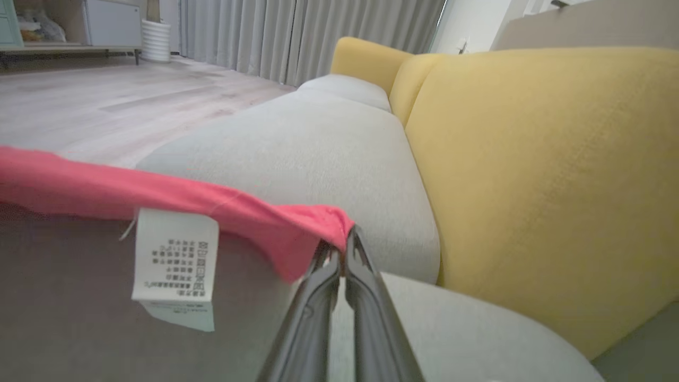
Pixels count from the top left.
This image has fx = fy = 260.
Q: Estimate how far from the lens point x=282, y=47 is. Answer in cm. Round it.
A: 305 centimeters.
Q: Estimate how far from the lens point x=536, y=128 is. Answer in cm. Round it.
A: 34 centimeters.
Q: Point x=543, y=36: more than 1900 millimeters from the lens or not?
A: No.
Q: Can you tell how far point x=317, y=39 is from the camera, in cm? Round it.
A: 298 centimeters.
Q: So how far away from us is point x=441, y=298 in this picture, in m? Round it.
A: 0.29 meters.
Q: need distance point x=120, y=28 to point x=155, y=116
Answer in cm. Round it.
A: 136 centimeters.
